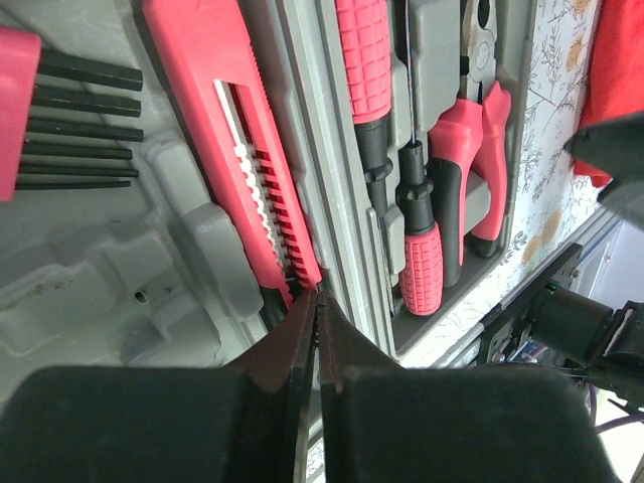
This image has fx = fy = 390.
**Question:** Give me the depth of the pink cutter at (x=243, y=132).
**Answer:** 10.7 cm

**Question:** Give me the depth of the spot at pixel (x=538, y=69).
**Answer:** 24.2 cm

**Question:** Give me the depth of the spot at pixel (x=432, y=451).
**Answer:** 3.0 cm

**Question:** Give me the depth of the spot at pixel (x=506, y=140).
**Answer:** 20.3 cm

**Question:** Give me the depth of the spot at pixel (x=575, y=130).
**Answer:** 32.2 cm

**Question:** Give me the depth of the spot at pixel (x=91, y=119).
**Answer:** 9.5 cm

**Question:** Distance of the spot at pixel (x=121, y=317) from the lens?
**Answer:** 11.2 cm

